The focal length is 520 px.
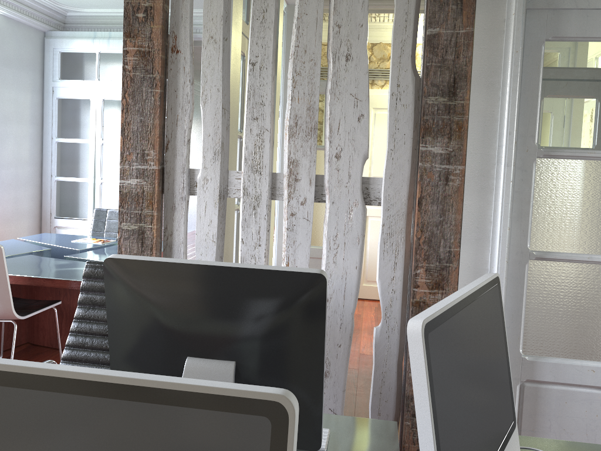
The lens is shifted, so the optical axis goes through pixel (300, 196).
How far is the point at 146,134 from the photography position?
7.38 feet

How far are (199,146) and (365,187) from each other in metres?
9.20

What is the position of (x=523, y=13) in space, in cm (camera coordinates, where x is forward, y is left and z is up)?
(199, -85, 70)

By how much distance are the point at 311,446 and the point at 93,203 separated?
5198 millimetres

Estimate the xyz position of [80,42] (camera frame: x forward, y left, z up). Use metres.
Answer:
(5.68, 2.40, 1.68)

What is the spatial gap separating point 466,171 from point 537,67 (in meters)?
0.49

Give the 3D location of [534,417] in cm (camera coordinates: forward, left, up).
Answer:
(213, -96, -90)

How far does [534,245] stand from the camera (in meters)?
2.10

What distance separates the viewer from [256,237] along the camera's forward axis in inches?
88.5

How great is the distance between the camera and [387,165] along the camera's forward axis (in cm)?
215

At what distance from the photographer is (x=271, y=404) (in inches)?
18.8

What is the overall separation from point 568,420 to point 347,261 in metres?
1.10

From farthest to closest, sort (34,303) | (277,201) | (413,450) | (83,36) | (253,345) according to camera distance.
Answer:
(83,36)
(277,201)
(34,303)
(413,450)
(253,345)

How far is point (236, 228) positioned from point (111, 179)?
314cm

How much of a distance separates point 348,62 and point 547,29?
784mm

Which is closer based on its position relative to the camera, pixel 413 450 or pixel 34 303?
pixel 413 450

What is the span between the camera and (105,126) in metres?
6.08

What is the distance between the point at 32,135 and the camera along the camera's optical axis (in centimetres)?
566

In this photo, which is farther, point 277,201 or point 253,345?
point 277,201

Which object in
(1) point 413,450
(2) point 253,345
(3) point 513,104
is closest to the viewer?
(2) point 253,345

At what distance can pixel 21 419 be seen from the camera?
51 centimetres

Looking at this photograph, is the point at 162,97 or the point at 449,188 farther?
the point at 162,97

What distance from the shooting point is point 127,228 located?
7.49ft
